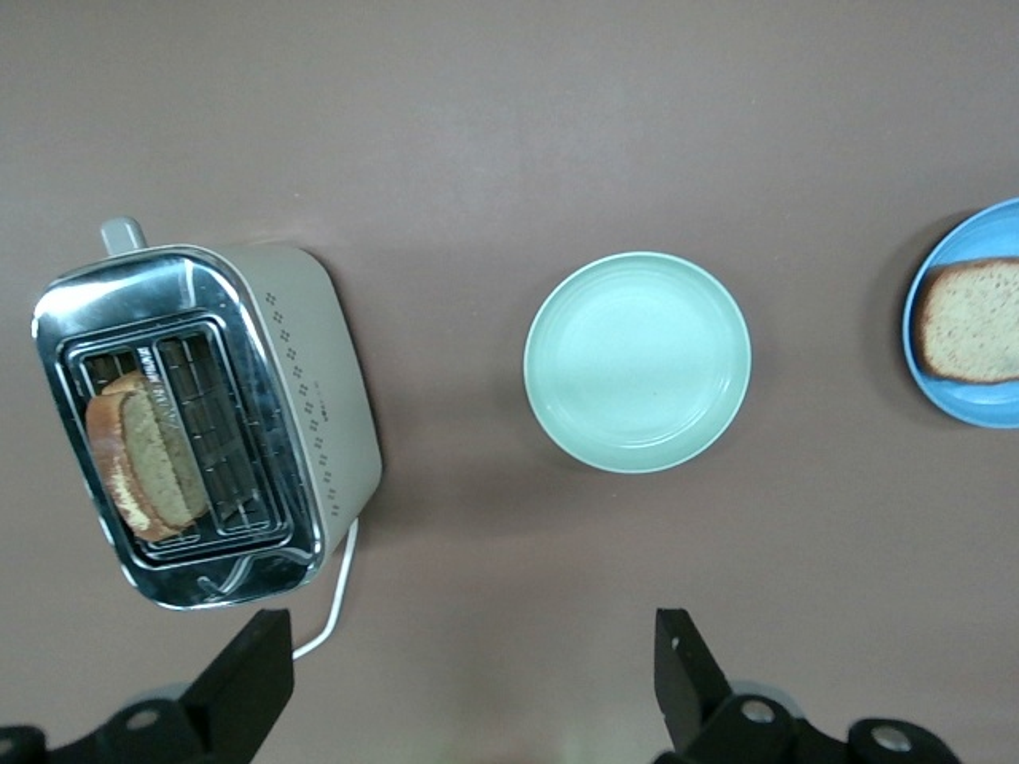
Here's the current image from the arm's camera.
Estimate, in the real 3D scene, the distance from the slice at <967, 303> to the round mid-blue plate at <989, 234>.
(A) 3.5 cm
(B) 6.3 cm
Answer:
(B) 6.3 cm
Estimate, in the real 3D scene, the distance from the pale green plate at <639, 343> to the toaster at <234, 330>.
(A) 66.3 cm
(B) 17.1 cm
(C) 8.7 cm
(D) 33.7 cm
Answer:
(D) 33.7 cm
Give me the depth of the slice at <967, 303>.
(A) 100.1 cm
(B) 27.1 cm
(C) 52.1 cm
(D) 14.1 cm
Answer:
(C) 52.1 cm
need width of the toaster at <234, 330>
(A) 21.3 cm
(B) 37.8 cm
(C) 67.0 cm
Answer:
(A) 21.3 cm
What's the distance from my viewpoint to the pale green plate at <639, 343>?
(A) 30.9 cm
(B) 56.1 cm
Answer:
(B) 56.1 cm
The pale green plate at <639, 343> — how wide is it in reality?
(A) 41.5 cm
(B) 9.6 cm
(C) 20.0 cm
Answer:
(C) 20.0 cm
